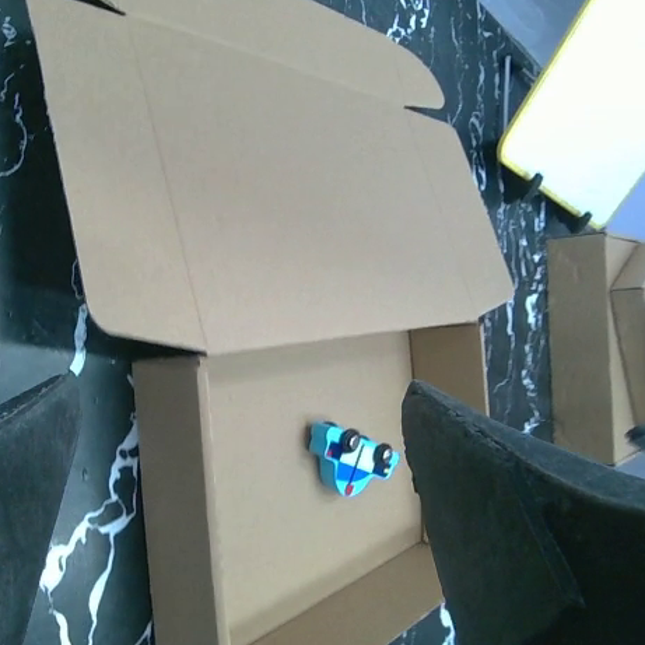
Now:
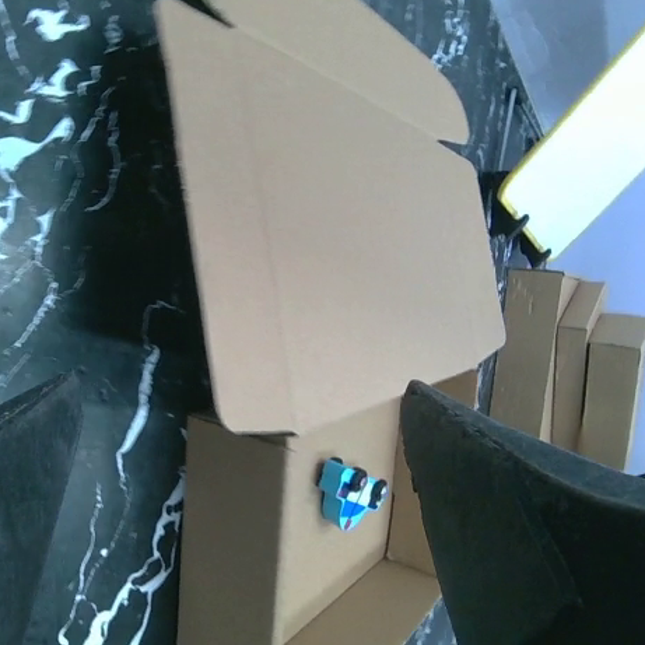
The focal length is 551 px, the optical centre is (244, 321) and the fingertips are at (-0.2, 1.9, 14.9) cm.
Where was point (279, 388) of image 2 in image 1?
[183, 309]
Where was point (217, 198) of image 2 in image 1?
[96, 142]
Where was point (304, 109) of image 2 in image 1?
[213, 78]
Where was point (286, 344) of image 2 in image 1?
[192, 273]
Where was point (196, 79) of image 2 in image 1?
[70, 49]
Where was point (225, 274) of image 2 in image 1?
[106, 203]
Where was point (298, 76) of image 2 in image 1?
[204, 50]
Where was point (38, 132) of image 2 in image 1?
out of view
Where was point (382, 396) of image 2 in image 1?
[331, 333]
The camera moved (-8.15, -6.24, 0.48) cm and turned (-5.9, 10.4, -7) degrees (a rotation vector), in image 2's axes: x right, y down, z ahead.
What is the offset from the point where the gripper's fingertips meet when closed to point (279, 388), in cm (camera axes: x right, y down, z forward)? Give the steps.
In image 1: (183, 309)
Lens distortion: small
Without the rotation = (183, 309) rotated by (5.9, -10.4, 7) degrees = (83, 236)
Parallax in x = 83 − 279 = -196 px
Pixels from centre = 83 − 244 = -161 px
Depth = (focal length × move right − pixels from centre × move ahead) ÷ parallax = (551 × (-8.15) − (-161) × 0.48) ÷ (-196) = (-4490.65 − (-77.28)) ÷ (-196) = -4413.37 ÷ (-196) = 22.5 cm
Right of the camera = (x − centre x) × depth ÷ focal length = (279 − 244) × 22.5 ÷ 551 = 1.4 cm
Down from the camera = (y − centre y) × depth ÷ focal length = (388 − 321) × 22.5 ÷ 551 = 2.7 cm
From the fingertips = (right, down, depth) − fingertips = (1.4, 2.7, 22.5) − (-0.2, 1.9, 14.9) = (1.6, 0.8, 7.6) cm
Would the fingertips close on that exact spot? no
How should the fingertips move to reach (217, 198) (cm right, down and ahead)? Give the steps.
In image 1: (96, 142)
Lens distortion: small
Without the rotation = (96, 142) rotated by (5.9, -10.4, 7) degrees = (3, 37)
Parallax in x = 3 − 217 = -214 px
Pixels from centre = 3 − 244 = -241 px
Depth = (focal length × move right − pixels from centre × move ahead) ÷ parallax = (551 × (-8.15) − (-241) × 0.48) ÷ (-214) = (-4490.65 − (-115.68)) ÷ (-214) = -4374.97 ÷ (-214) = 20.4 cm
Right of the camera = (x − centre x) × depth ÷ focal length = (217 − 244) × 20.4 ÷ 551 = -1.0 cm
Down from the camera = (y − centre y) × depth ÷ focal length = (198 − 321) × 20.4 ÷ 551 = -4.6 cm
From the fingertips = (right, down, depth) − fingertips = (-1.0, -4.6, 20.4) − (-0.2, 1.9, 14.9) = (-0.8, -6.5, 5.5) cm
Would the fingertips close on that exact spot? no
